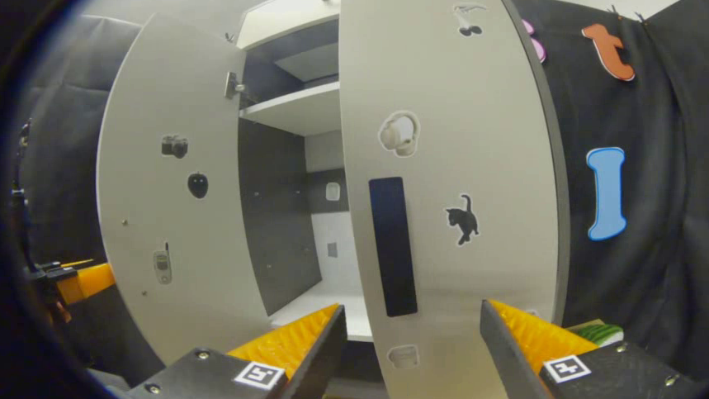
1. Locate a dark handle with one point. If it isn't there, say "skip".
(392, 244)
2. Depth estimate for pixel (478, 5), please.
0.288 m.
